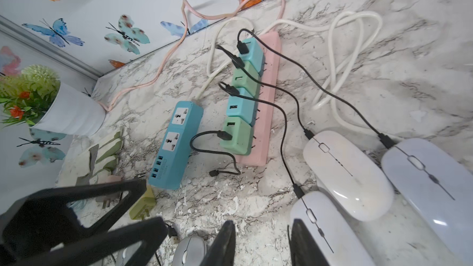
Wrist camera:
Hey, is the blue power strip seen at (166, 174) within 50 centimeters of your fingertips right now? Write 1 for yes and 0 for no.
1
gripper to the pale mouse seen at (470, 221): go left or go right?
right
Relative to the gripper, how far over to the left or right is the pink power strip seen at (257, 158) in centimeters?
0.2 centimeters left
